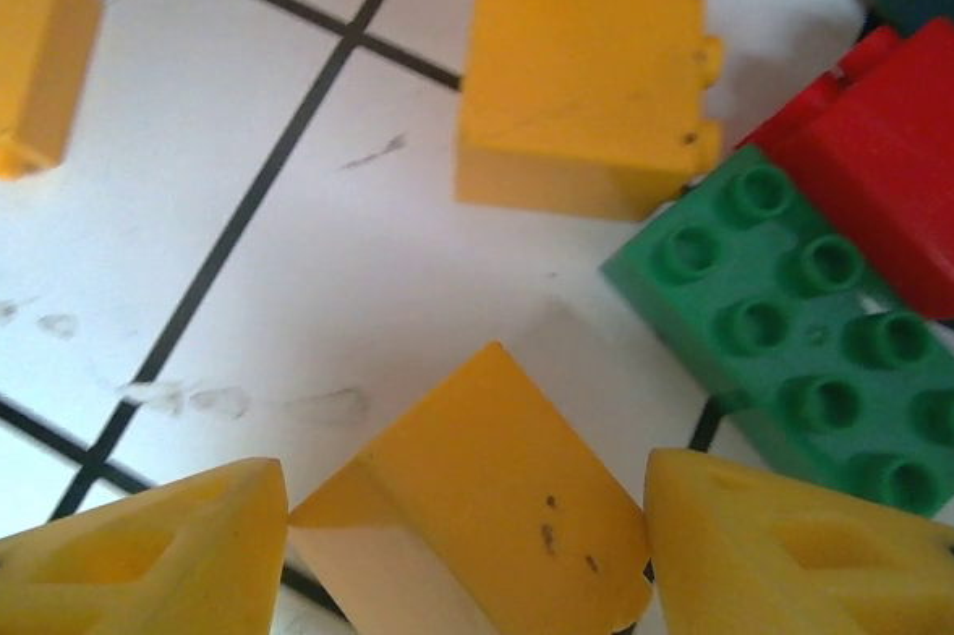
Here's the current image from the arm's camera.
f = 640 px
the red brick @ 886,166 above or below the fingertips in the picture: above
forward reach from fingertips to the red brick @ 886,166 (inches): 1.0
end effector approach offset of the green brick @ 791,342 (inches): 0.7
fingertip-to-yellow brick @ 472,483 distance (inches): 0.3
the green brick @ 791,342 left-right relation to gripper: right
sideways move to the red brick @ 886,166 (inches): right by 2.6
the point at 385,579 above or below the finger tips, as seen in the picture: below
